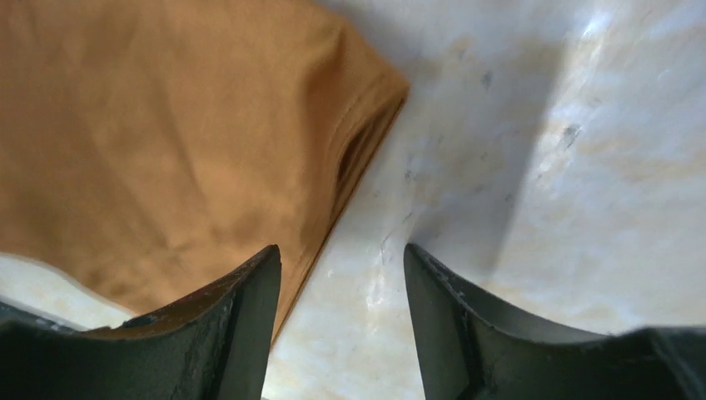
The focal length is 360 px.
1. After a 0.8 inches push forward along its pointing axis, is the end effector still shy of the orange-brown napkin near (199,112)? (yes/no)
yes
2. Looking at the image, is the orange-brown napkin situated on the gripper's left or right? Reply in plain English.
That's left.
